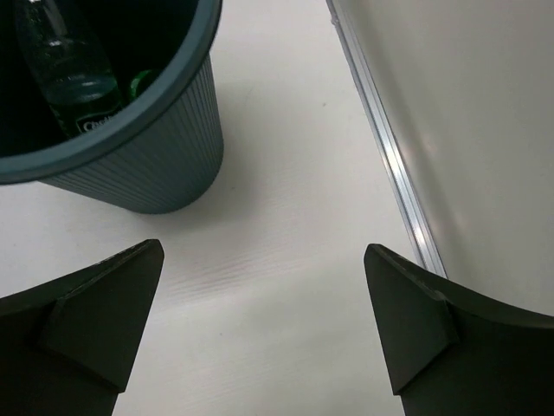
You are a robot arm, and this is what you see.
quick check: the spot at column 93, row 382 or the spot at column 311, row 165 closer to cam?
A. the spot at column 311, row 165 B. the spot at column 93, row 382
B
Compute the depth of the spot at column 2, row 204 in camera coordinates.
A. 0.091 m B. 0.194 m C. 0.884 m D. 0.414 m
D
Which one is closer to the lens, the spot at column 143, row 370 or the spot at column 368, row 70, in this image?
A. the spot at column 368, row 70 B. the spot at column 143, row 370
B
